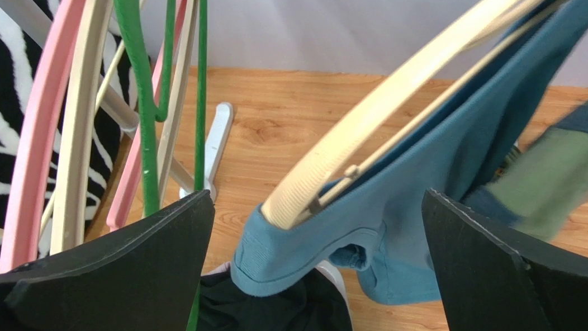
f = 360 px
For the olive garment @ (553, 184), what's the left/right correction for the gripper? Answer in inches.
Just about 4.7 inches right.
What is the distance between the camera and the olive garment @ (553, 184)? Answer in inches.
Roughly 7.1 inches.
